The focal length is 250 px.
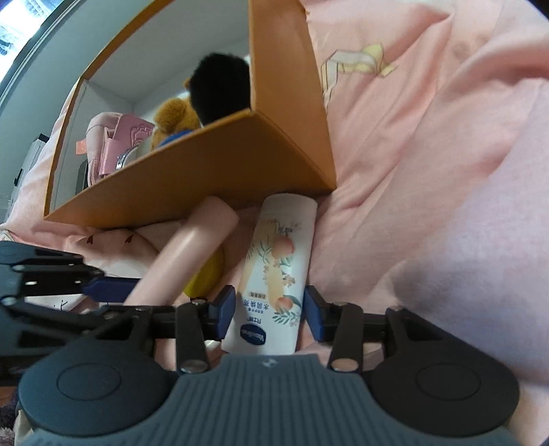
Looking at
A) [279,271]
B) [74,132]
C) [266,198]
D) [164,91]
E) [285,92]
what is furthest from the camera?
[164,91]

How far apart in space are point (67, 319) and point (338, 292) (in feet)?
0.461

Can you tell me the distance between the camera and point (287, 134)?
0.105 m

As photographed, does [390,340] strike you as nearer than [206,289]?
Yes

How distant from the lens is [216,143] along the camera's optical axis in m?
0.105

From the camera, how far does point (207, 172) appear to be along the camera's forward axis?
13.7 centimetres

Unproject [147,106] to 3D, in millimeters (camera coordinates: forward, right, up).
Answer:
(326, -186, 189)

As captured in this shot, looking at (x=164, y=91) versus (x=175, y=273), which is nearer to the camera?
(x=175, y=273)

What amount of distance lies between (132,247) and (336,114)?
24.4 cm

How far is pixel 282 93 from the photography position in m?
0.108

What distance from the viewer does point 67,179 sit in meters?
0.250

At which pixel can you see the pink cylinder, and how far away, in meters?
(191, 247), 0.159 meters

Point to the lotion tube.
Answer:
(281,247)

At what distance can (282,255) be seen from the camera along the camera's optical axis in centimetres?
15.7

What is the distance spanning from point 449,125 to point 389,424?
0.116m

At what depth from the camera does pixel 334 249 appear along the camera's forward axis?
14.9 centimetres

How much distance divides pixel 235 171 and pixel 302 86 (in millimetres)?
67

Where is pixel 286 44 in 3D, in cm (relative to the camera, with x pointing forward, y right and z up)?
(12.8, 1.0, 11.6)

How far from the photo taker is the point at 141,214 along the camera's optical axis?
22.0 centimetres
